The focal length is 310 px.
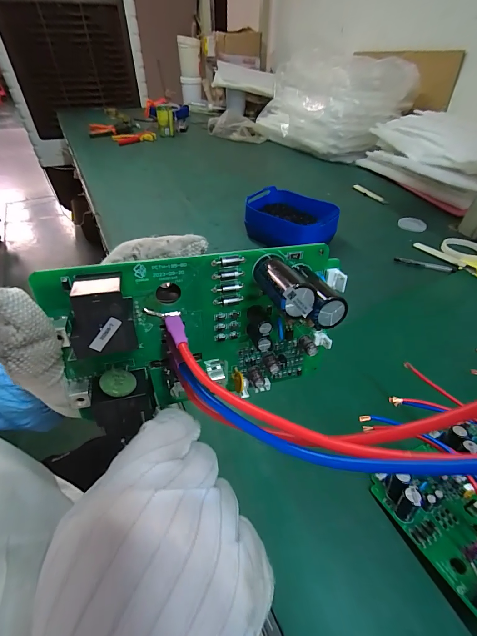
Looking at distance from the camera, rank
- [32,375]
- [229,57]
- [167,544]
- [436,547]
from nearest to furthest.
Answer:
[167,544] → [32,375] → [436,547] → [229,57]

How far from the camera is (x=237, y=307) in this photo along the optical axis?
173 millimetres

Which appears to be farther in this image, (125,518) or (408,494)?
(408,494)

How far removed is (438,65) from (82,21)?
1713 mm

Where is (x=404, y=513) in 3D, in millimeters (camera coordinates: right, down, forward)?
(170, 199, 319)

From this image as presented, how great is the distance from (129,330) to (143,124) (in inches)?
66.59

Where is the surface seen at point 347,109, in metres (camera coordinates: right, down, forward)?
(0.382, -0.732, 1.097)

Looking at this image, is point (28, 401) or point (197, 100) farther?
point (197, 100)

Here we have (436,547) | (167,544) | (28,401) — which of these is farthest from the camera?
(436,547)

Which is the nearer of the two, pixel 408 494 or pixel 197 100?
pixel 408 494

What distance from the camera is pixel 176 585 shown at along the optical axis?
0.337 feet

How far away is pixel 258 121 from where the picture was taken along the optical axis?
4.422 feet

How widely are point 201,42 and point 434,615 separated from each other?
218.0cm

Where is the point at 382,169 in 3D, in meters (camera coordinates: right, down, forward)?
(0.489, -0.505, 1.063)

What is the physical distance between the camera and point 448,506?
1.070 feet

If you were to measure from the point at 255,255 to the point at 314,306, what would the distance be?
0.136 feet

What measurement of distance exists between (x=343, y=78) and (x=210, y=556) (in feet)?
4.59

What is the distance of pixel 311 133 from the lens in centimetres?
115.5

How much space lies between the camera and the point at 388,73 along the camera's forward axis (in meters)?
1.10

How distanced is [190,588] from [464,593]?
30.3cm

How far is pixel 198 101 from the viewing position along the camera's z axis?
5.643ft

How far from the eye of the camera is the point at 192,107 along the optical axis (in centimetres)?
167.2

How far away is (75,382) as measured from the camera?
0.551 ft
